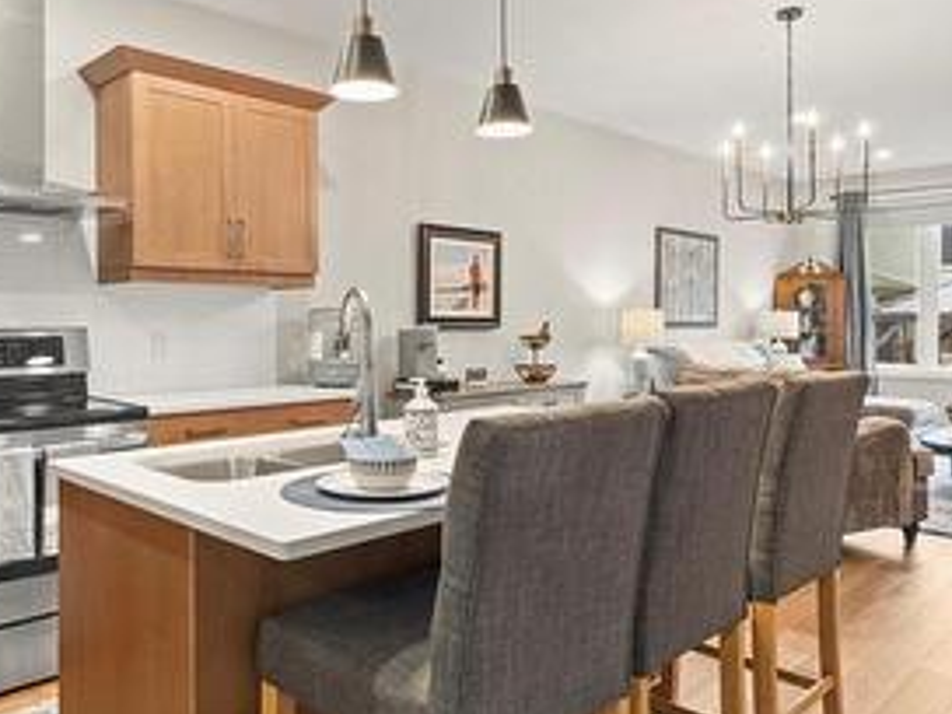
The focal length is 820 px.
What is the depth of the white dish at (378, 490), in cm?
153.7
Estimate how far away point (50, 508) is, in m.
2.760
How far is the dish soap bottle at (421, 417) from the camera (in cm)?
185.5
